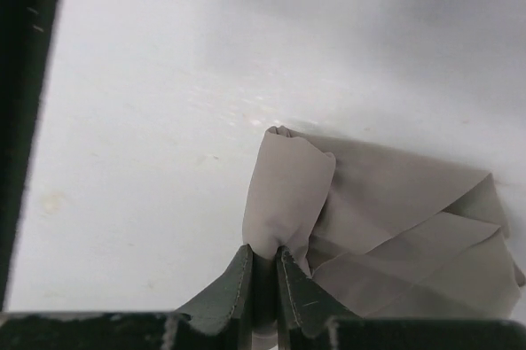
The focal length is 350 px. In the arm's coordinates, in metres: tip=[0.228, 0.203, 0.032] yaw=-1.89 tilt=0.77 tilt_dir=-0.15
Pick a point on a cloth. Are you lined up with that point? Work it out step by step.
Cloth: at (399, 232)
Where the gripper would land if lowered straight down: (265, 254)
Error right in the picture ≈ 0.059 m
Error up in the picture ≈ 0.007 m
Picture right, in the arm's axes = (cos(yaw), sin(yaw)) = (cos(-1.89), sin(-1.89)) = (-0.314, -0.949)
Picture up, in the arm's axes = (-sin(yaw), cos(yaw)) = (0.949, -0.314)
Move = error right · picture right + error up · picture up = 0.059 · (-0.314, -0.949) + 0.007 · (0.949, -0.314) = (-0.012, -0.058) m
Target = tip + move = (0.228, 0.203) + (-0.012, -0.058) = (0.216, 0.145) m
Length of the move = √((-0.012)² + (-0.058)²) = 0.059 m
Lined up (within 0.02 m)? 0.059 ≥ 0.02, so no
